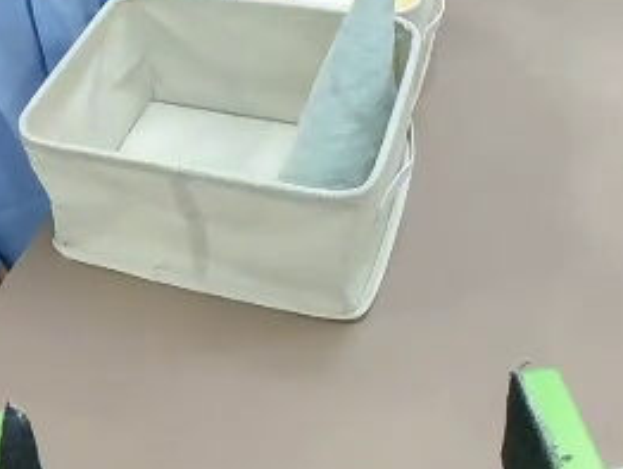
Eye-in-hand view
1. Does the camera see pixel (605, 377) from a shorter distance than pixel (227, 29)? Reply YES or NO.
YES
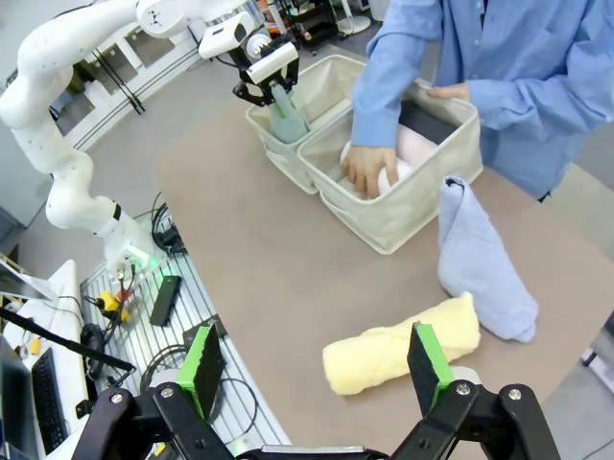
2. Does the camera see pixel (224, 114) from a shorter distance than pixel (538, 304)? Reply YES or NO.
NO
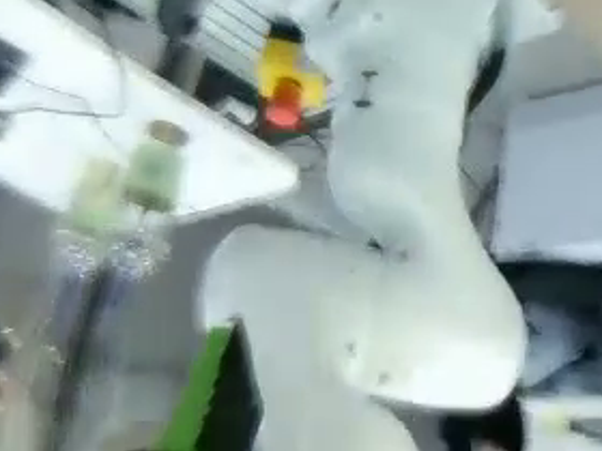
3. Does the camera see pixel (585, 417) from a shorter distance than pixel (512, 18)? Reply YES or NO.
NO
